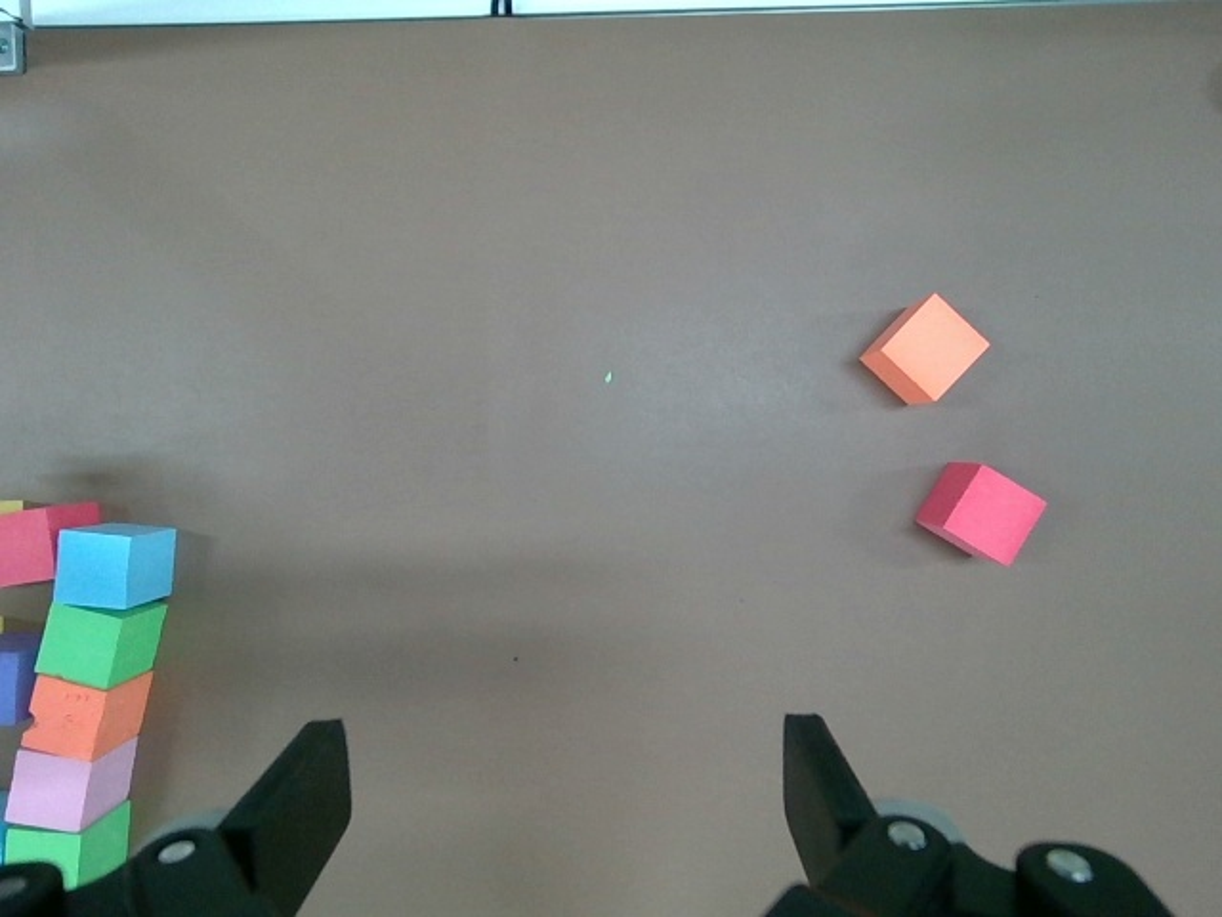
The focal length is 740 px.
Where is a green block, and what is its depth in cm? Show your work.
Pixel: (100, 648)
Endpoints: (102, 610), (102, 688)
Size in the image = 688 - 610 = 78 px
Real size ≈ 6.2 cm
Depth = focal length × real size / size in the image = 740 × 6.2 / 78 = 58.8 cm
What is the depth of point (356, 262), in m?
0.642
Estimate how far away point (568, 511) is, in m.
0.643
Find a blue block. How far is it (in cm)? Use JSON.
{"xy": [117, 564], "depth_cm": 58.8}
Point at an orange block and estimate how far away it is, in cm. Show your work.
Pixel: (927, 348)
Endpoints: (889, 386), (961, 315)
Size in the image = √((961 - 889)² + (386 - 315)²) = 101 px
Real size ≈ 7.7 cm
Depth = focal length × real size / size in the image = 740 × 7.7 / 101 = 56.4 cm
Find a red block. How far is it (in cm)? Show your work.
Pixel: (31, 530)
Endpoints: (46, 506), (53, 573)
Size in the image = √((53 - 46)² + (573 - 506)²) = 67 px
Real size ≈ 5.3 cm
Depth = focal length × real size / size in the image = 740 × 5.3 / 67 = 58.5 cm
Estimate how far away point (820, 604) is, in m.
0.642
